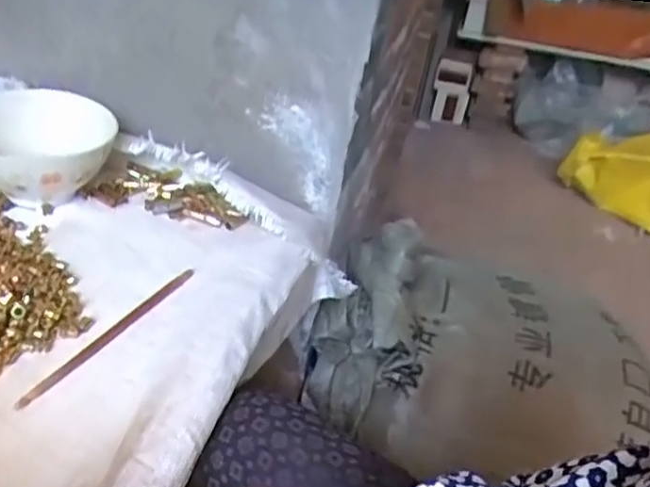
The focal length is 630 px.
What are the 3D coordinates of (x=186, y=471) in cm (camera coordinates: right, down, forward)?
(-8.6, 14.2, 38.5)

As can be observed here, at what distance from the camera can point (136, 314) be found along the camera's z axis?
19.51 inches

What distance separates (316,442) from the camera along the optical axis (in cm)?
43.6

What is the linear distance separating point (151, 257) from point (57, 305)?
0.099 meters

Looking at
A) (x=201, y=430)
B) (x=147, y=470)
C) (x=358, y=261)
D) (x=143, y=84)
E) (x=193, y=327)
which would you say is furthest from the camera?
(x=358, y=261)

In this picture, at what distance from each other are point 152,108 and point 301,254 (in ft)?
0.720

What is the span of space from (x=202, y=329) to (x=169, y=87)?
0.262 m

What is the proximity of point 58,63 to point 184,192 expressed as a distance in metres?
0.190

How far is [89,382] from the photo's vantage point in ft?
1.413

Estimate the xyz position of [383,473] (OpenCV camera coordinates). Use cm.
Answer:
(4.0, 15.7, 43.2)

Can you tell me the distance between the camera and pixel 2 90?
0.647 metres

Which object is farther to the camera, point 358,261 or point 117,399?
point 358,261

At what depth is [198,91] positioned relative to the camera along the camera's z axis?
609mm

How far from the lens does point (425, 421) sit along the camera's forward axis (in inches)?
30.17

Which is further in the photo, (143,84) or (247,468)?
(143,84)

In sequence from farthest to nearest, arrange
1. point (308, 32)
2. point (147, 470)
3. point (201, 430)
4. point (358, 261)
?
point (358, 261)
point (308, 32)
point (201, 430)
point (147, 470)

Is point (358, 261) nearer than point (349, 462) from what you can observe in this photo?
No

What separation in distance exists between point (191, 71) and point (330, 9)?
0.482ft

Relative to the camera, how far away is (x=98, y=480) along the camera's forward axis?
1.223ft

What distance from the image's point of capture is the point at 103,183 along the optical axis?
2.090 feet

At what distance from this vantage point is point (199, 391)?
431 millimetres

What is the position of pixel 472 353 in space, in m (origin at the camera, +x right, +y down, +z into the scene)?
(0.192, 0.144, 0.834)

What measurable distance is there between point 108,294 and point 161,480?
19.1 centimetres
